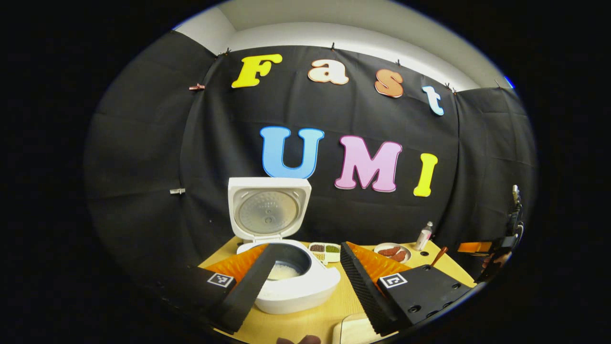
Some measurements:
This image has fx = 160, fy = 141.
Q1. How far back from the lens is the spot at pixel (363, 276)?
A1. Relative to the camera, the spot at pixel (363, 276) sits at a depth of 3.0 in.

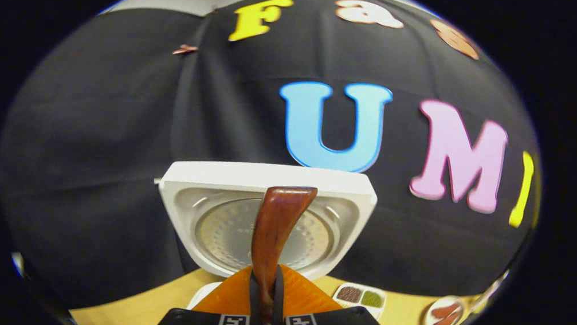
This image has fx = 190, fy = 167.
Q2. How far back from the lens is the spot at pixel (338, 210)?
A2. Relative to the camera, the spot at pixel (338, 210) sits at a depth of 7.2 in.

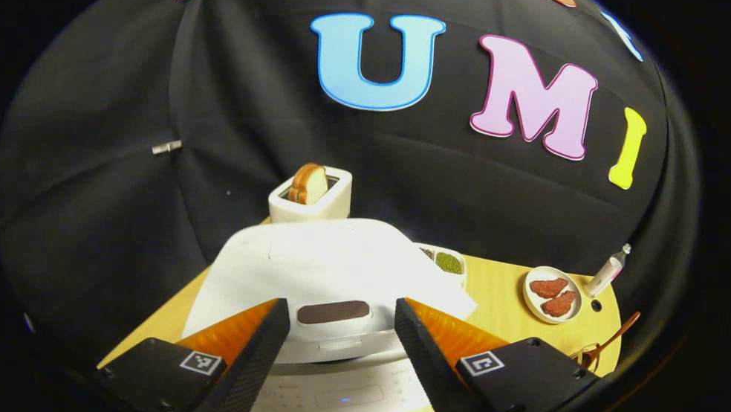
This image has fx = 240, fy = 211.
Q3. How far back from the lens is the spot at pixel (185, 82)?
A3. Relative to the camera, the spot at pixel (185, 82) sits at a depth of 19.4 in.

